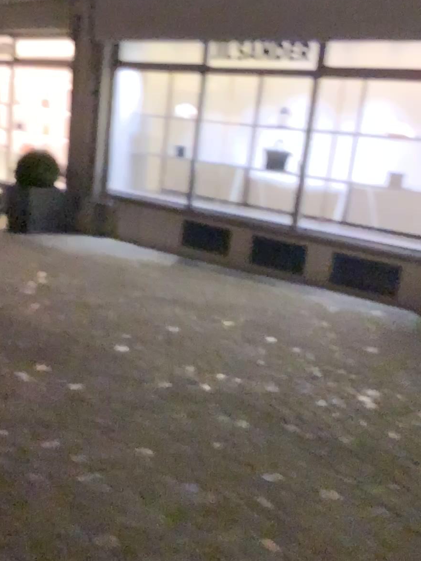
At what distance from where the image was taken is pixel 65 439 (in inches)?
138

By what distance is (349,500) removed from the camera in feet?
10.2

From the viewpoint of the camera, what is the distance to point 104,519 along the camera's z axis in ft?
9.11

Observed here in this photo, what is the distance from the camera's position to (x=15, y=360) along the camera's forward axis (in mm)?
4598

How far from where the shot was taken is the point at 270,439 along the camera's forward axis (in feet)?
12.2

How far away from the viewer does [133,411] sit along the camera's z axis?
156 inches

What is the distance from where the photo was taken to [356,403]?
4.37 metres

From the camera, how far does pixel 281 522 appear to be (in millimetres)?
2878
